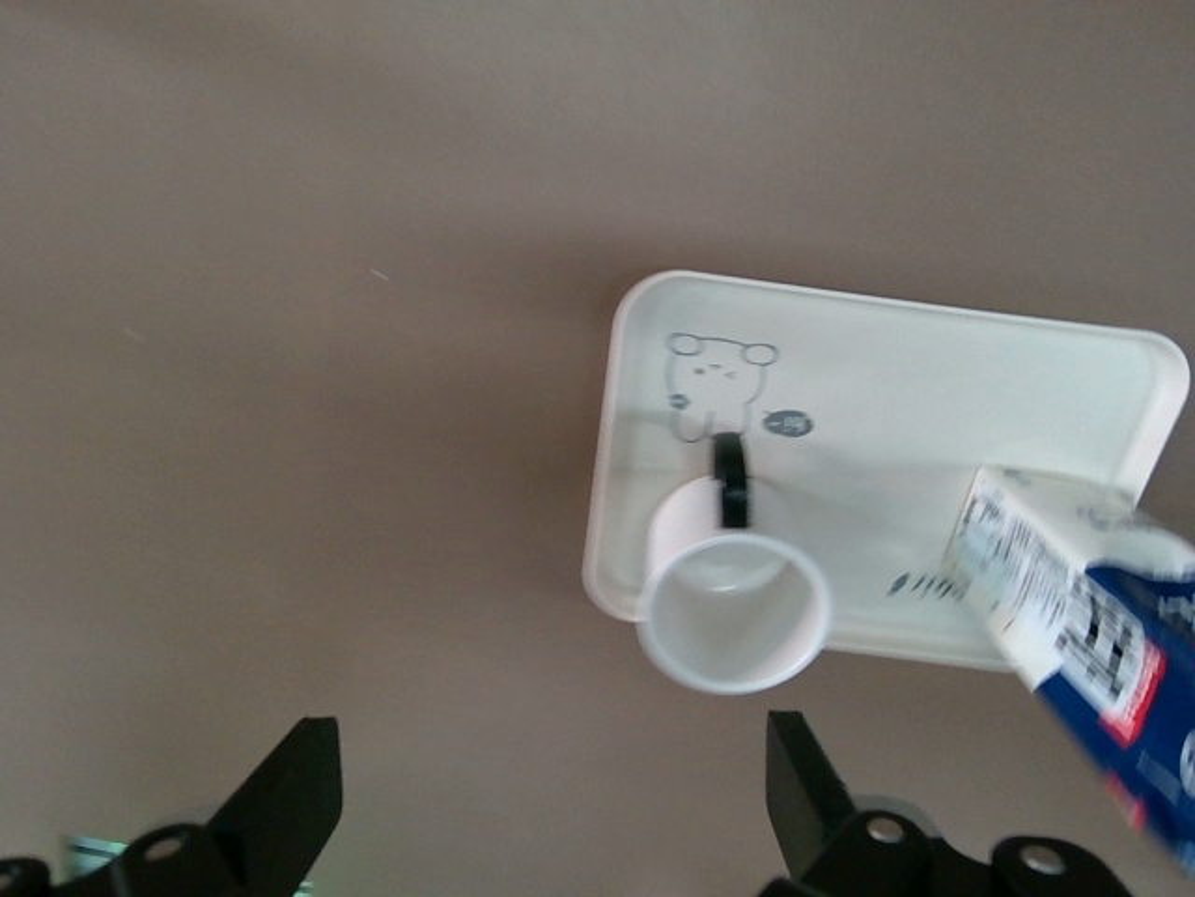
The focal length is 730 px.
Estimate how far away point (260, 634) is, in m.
0.49
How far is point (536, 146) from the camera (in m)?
0.36
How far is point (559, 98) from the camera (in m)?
0.35
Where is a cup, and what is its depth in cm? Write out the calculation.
Position in the image: (736, 615)
Endpoints: (672, 493), (770, 684)
Span in pixels = √((770 − 672)² + (684 − 493)²) = 215 px
Physical span ≈ 11.6 cm
Depth = focal length × physical span / span in pixels = 730 × 11.6 / 215 = 39.4 cm
